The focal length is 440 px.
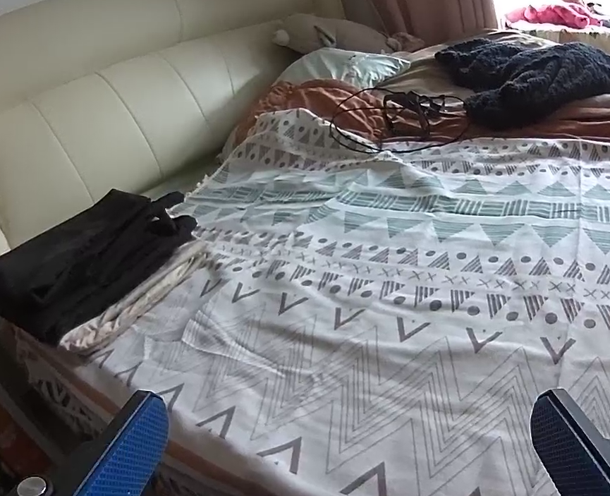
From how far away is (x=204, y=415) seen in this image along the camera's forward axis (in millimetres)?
403

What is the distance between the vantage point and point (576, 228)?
550mm

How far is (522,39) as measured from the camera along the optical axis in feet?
4.47

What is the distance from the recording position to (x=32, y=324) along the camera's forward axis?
0.52 m

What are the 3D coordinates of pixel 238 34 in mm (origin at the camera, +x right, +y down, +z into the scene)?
(-253, -770, 1431)

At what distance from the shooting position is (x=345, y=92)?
1183mm

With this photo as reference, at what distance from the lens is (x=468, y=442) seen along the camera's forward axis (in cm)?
31.4

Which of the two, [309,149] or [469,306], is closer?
[469,306]

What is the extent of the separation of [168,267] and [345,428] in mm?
417

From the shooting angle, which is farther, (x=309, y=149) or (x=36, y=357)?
(x=309, y=149)

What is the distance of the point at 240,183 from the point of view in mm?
1041

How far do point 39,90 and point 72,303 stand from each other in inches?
28.56

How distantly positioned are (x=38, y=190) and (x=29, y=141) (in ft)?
0.41

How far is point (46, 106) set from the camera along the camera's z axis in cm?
93.3

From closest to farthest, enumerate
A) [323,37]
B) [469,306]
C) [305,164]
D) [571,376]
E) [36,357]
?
[571,376] → [469,306] → [36,357] → [305,164] → [323,37]

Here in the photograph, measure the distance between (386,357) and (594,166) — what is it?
0.63 meters

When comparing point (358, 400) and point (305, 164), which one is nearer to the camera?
point (358, 400)

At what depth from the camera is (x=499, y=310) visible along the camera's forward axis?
1.478 ft

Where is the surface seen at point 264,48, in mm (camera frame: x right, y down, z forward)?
(-162, -735, 1482)

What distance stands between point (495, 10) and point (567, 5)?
1.328ft

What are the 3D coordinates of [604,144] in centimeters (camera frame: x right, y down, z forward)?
(62.0, -22.6, 73.5)

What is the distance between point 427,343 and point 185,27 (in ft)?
4.22

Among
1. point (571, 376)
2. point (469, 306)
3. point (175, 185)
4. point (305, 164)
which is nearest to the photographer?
point (571, 376)
